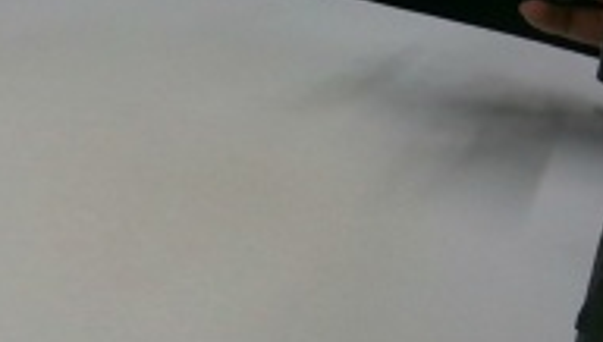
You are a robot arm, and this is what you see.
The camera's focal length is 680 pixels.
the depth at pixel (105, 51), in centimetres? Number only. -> 43.0
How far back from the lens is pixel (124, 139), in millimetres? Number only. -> 333
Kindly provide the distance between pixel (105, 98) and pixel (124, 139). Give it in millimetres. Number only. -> 48
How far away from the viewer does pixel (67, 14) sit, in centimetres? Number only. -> 48.1
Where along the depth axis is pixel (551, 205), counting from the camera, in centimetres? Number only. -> 35.7
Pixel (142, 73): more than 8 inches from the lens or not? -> Yes
